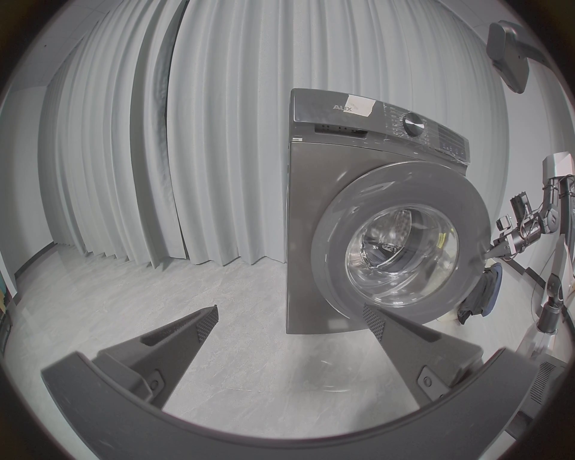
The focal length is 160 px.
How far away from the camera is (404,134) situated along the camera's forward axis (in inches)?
10.84

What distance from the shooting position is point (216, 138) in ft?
2.436

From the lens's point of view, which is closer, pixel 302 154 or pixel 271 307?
pixel 302 154

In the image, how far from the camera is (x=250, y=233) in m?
0.964

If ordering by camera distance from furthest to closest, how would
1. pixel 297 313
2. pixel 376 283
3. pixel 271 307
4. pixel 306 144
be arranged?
pixel 271 307 → pixel 297 313 → pixel 376 283 → pixel 306 144

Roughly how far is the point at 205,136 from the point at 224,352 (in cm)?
102.9

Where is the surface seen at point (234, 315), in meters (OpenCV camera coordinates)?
(-0.257, 0.419, 0.684)

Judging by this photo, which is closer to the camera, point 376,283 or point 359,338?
point 376,283

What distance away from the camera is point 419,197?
331 millimetres

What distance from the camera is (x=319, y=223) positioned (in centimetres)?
35.3

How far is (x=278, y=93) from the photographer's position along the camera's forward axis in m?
0.636

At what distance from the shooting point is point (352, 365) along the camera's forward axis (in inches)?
18.00

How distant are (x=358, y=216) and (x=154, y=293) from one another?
1131 mm

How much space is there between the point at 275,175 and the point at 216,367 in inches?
36.79

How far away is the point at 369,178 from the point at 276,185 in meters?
0.610

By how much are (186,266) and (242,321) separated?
646 mm

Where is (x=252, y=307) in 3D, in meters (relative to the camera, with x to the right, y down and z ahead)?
(-0.178, 0.395, 0.736)

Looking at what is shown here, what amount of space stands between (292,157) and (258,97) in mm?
705

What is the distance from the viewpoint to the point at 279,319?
678 millimetres

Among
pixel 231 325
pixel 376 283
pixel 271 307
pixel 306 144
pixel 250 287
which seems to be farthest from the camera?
pixel 250 287

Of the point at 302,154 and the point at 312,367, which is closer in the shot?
the point at 302,154

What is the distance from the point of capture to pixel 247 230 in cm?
94.4

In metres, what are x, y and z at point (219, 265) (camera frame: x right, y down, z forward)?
(-0.478, 0.255, 1.043)
